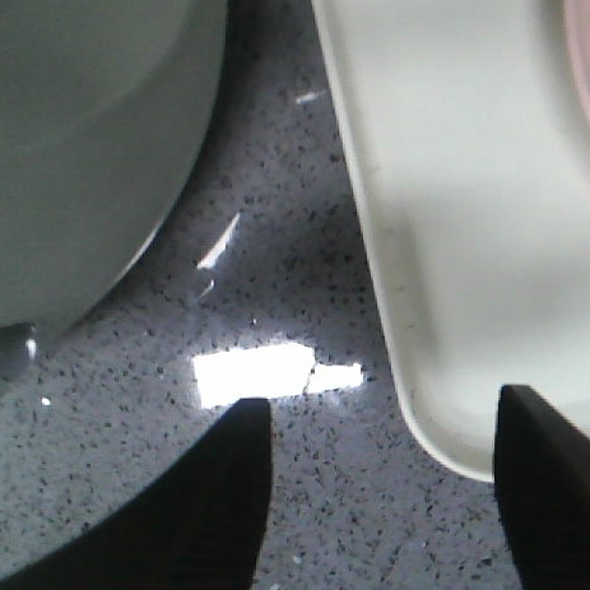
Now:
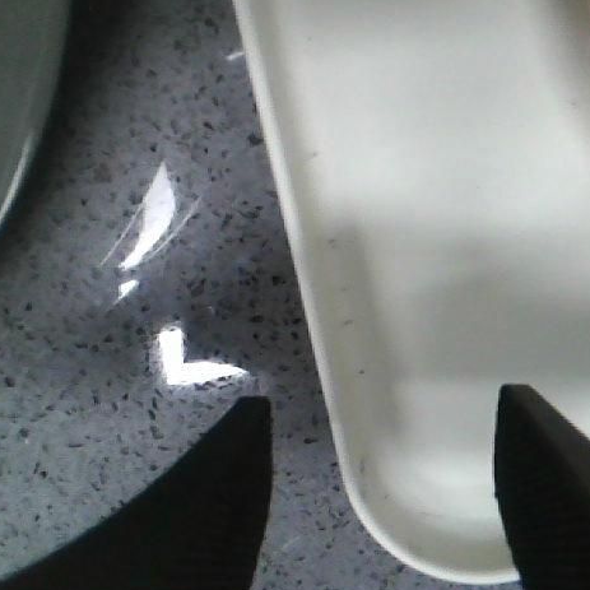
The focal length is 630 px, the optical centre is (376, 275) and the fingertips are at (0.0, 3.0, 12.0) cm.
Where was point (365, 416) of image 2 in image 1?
[414, 358]
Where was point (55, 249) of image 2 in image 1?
[189, 235]
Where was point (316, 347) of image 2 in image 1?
[380, 305]
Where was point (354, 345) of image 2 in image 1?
[405, 306]
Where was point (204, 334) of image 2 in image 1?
[294, 298]
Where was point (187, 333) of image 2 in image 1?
[282, 297]
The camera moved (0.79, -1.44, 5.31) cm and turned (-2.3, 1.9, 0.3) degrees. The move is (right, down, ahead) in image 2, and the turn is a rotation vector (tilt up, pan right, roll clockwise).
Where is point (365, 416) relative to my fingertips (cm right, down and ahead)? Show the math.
In image 1: (414, 358)
Lens distortion: small
Without the rotation = (414, 358) rotated by (2.3, -1.9, -0.3) degrees = (393, 332)
Parallax in y = 332 - 416 = -84 px
Pixels from centre = 332 - 275 = 57 px
Depth = (focal length * move down - pixels from centre * move ahead) / parallax = (630 * (-1.44) - 57 * 5.31) / (-84) = (-907.2 - 302.67) / (-84) = -1209.87 / (-84) = 14.4 cm
Right of the camera = (x - centre x) * depth / focal length = (365 - 376) * 14.4 / 630 = -0.3 cm
Down from the camera = (y - centre y) * depth / focal length = (416 - 275) * 14.4 / 630 = 3.2 cm
From the fingertips = (right, down, depth) - fingertips = (-0.3, 3.2, 14.4) - (0.0, 3.0, 12.0) = (-0.3, 0.2, 2.4) cm
Would the fingertips close on that exact spot? no
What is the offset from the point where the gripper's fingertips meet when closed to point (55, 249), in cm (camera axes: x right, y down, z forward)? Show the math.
In image 1: (189, 235)
Lens distortion: small
Without the rotation = (189, 235) rotated by (2.3, -1.9, -0.3) degrees = (165, 210)
Parallax in x = 165 - 55 = 110 px
Pixels from centre = 165 - 376 = -211 px
Depth = (focal length * move right - pixels from centre * move ahead) / parallax = (630 * 0.79 - (-211) * 5.31) / 110 = (497.7 - (-1120.41)) / 110 = 1618.11 / 110 = 14.7 cm
Right of the camera = (x - centre x) * depth / focal length = (55 - 376) * 14.7 / 630 = -7.5 cm
Down from the camera = (y - centre y) * depth / focal length = (249 - 275) * 14.7 / 630 = -0.6 cm
From the fingertips = (right, down, depth) - fingertips = (-7.5, -0.6, 14.7) - (0.0, 3.0, 12.0) = (-7.5, -3.6, 2.7) cm
Would the fingertips close on that exact spot? no
